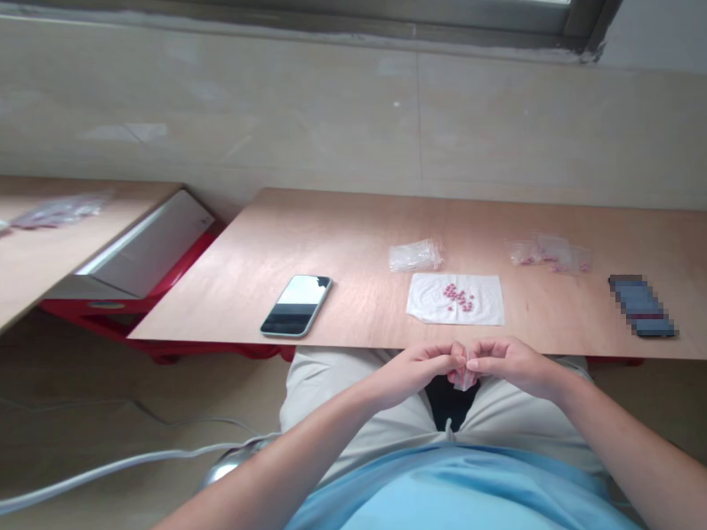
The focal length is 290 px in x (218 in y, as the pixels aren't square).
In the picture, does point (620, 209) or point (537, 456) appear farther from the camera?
point (620, 209)

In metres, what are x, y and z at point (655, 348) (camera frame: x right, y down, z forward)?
(0.488, 0.187, 0.343)

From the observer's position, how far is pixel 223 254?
711mm

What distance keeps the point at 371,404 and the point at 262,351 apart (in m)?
0.896

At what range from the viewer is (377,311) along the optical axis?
1.735 feet

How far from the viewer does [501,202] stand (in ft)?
2.272

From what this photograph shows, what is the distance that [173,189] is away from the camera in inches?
36.54

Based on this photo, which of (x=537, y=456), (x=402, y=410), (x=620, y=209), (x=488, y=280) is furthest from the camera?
(x=620, y=209)

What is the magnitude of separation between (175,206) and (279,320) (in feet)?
1.793

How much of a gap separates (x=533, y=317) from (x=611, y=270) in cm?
24.1

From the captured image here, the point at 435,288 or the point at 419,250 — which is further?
the point at 419,250

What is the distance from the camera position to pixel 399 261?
1.947ft

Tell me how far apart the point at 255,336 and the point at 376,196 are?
50.2 centimetres

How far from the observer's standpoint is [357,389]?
0.321 metres

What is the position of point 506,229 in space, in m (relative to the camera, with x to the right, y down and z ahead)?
(0.348, -0.116, 0.613)

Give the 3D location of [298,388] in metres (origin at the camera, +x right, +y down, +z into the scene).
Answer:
(-0.073, 0.241, 0.483)

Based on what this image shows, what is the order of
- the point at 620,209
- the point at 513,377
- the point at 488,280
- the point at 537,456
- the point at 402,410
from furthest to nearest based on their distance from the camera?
1. the point at 620,209
2. the point at 488,280
3. the point at 402,410
4. the point at 537,456
5. the point at 513,377

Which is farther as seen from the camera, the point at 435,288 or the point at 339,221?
the point at 339,221

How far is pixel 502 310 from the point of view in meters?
0.467

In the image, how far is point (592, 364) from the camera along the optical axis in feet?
2.658

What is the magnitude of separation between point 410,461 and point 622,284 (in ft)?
1.778

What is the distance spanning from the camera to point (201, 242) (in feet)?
3.221

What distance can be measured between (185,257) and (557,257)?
0.920 m
